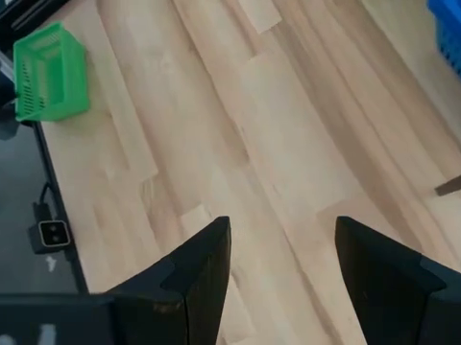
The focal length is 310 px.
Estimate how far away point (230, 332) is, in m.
0.416
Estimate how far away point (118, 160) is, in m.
0.513
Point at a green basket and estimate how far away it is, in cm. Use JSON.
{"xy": [47, 52], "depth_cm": 57.5}
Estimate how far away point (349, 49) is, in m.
0.415
